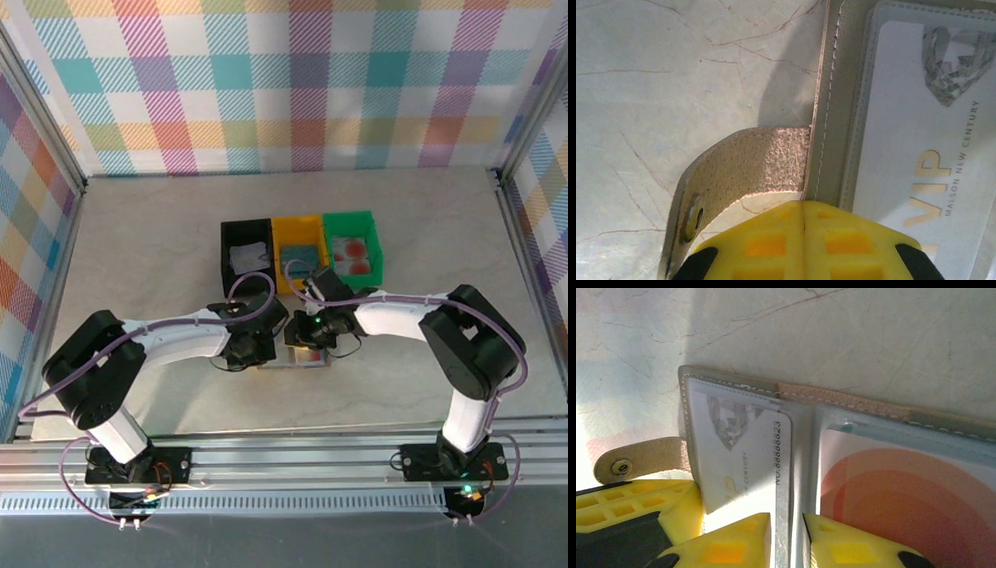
Question: What left-right shift would put the TCP in line with the snap strap near [741, 165]? Measure in inches. Just the number. Use signs: + is right.
Answer: -0.7

Question: In the hand cam, gripper up or down to aim squarely at the snap strap near [741, 165]?
Answer: up

